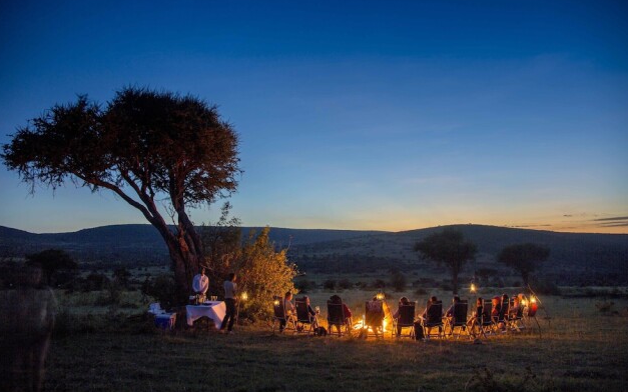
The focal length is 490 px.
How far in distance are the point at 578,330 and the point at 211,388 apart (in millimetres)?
12078

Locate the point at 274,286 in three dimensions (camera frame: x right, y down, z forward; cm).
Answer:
(-139, 322, 1738)

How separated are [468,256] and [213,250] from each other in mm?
31159

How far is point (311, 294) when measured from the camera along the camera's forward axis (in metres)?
31.4

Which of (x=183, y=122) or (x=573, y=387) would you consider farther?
(x=183, y=122)

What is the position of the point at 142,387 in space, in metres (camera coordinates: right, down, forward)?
(-2.75, 3.08, 7.87)

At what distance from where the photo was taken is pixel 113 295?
2301 cm

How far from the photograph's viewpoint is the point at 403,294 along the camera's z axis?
3421cm

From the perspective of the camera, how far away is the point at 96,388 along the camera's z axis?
7.76m

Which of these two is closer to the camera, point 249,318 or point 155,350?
point 155,350

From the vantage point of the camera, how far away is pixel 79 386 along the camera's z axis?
7822 mm

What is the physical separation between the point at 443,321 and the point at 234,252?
24.0ft

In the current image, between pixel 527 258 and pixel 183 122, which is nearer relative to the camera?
pixel 183 122

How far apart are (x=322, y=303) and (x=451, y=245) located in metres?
22.1

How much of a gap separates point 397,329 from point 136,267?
53.6 m

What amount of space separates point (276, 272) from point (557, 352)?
369 inches

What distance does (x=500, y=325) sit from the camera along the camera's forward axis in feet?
48.0

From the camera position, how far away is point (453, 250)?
43086 mm

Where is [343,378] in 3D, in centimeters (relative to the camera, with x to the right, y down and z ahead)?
(51, 319, 856)

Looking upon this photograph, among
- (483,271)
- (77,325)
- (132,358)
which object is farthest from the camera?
(483,271)

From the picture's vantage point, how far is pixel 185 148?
16024mm

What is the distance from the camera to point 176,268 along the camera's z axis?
1571 centimetres

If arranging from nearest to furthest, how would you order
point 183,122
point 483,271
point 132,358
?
point 132,358
point 183,122
point 483,271
